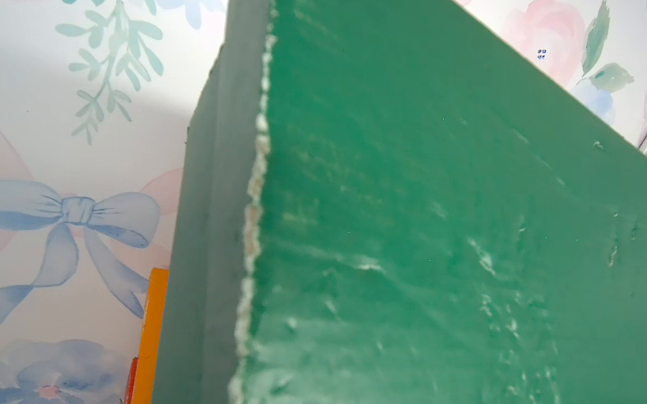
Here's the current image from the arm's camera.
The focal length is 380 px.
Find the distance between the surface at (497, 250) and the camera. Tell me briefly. The surface at (497, 250) is at a depth of 9.4 cm.
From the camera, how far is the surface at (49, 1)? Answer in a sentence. Along the camera's viewing axis, the surface at (49, 1) is 36.5 cm out.
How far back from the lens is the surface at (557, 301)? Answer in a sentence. Measured from the camera, the surface at (557, 301) is 10.3 cm away.
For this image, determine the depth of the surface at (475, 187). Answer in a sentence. The picture puts the surface at (475, 187) at a depth of 9.6 cm.
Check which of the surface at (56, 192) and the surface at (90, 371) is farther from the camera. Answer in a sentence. Depth comparison of the surface at (56, 192) and the surface at (90, 371): the farther is the surface at (90, 371).
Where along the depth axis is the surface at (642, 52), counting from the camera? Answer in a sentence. Judging by eye, the surface at (642, 52) is 53.3 cm from the camera.
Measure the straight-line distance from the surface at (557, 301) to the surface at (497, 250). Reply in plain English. Straight-line distance, the surface at (557, 301) to the surface at (497, 250): 3.1 cm.
